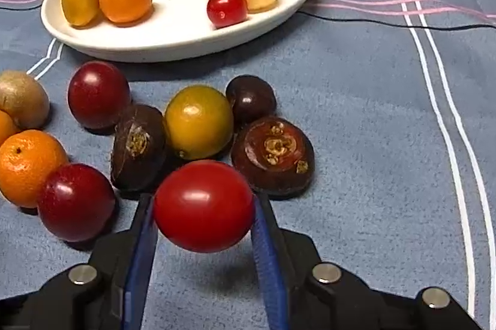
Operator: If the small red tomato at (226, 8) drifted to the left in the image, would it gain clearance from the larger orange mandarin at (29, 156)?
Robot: no
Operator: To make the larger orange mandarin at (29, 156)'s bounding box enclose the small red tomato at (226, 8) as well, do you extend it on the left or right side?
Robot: right
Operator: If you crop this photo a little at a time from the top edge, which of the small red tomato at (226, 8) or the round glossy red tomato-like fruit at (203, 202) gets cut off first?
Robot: the small red tomato
